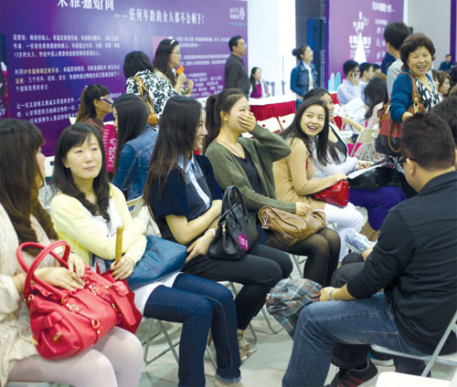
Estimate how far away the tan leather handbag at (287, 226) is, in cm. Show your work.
Edge pixels: (258, 218), (326, 223)
Physical span ≈ 34.7 cm
Apparent span = √((326 - 258)² + (223 - 218)²) = 68 px
Focal length ≈ 610 px
Distance from the camera = focal length × physical span / apparent span = 610 × 34.7 / 68 = 311.3 cm
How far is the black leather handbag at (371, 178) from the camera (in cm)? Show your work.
Edge pixels: (348, 181), (401, 174)
Physical span ≈ 35.0 cm
Apparent span = √((401 - 348)² + (181 - 174)²) = 53 px
Distance from the camera = focal length × physical span / apparent span = 610 × 35.0 / 53 = 402.8 cm
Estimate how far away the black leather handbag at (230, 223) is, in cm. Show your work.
Edge pixels: (235, 186), (215, 259)
Physical span ≈ 33.1 cm
Apparent span = √((235 - 215)² + (259 - 186)²) = 76 px
Distance from the camera = focal length × physical span / apparent span = 610 × 33.1 / 76 = 265.7 cm
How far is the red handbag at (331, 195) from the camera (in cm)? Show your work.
Edge pixels: (313, 195), (349, 195)
Physical span ≈ 21.1 cm
Apparent span = 349 - 313 = 36 px
Distance from the camera = focal length × physical span / apparent span = 610 × 21.1 / 36 = 357.5 cm
